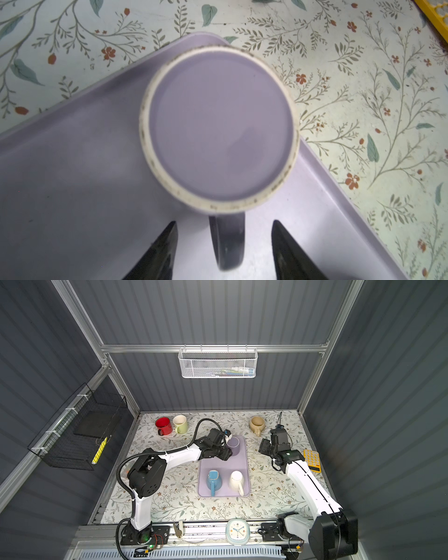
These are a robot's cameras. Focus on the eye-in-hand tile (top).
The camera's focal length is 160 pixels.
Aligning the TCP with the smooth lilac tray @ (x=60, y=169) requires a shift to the left.
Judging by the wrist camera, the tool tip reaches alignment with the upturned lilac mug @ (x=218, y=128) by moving up.
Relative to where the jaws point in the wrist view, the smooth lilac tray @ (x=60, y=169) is 9 mm up.
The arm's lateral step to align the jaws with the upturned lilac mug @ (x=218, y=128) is 2 mm to the left.
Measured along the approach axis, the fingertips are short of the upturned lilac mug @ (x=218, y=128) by 6 mm.
